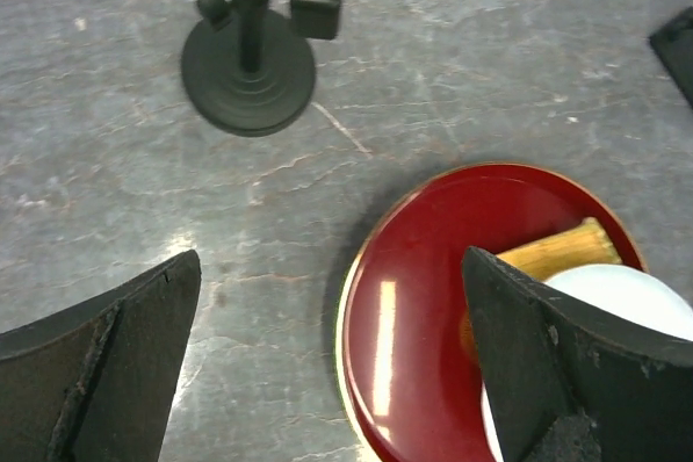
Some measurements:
Question: Robot self-check: advance 9.4 centimetres in gripper direction; still short of the round-based black mount?
Answer: yep

Question: The black phone stand at column 248, row 64: left or right of the hand?
Answer: left

Question: How far is the black phone stand at column 248, row 64 beyond where the jaws currently end, along the gripper axis?
Answer: 22.6 centimetres

Question: With 1.8 centimetres more along my pointing direction, would I still be short of the red plate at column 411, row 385?
Answer: yep

Question: Should you shift left or right to be lined up with the red plate?
Answer: right

